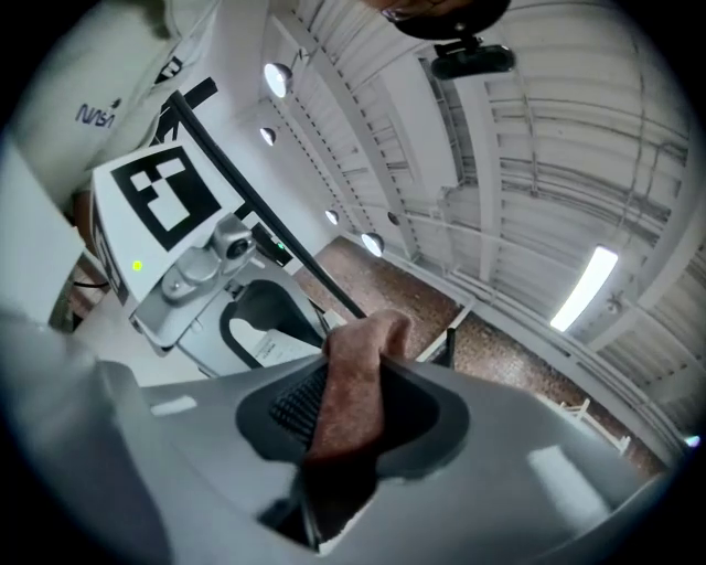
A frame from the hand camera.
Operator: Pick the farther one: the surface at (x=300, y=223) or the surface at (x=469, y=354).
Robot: The surface at (x=300, y=223)
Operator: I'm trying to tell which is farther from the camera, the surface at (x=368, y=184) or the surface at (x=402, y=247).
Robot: The surface at (x=402, y=247)
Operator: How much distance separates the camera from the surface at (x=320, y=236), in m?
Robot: 5.96 metres
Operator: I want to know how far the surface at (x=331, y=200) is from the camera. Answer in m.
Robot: 5.57 metres
